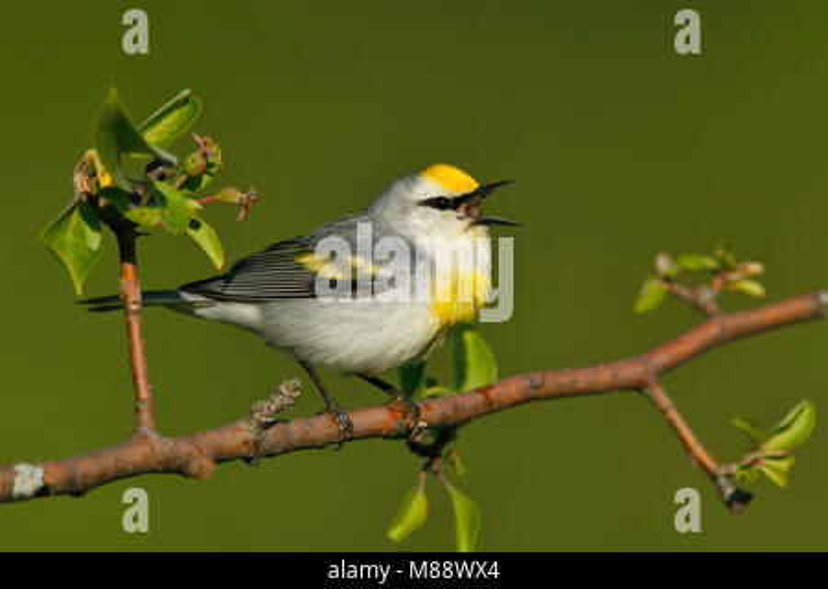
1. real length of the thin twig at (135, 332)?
roughly 4.8 centimeters
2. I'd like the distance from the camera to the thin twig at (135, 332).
roughly 28.5 centimeters
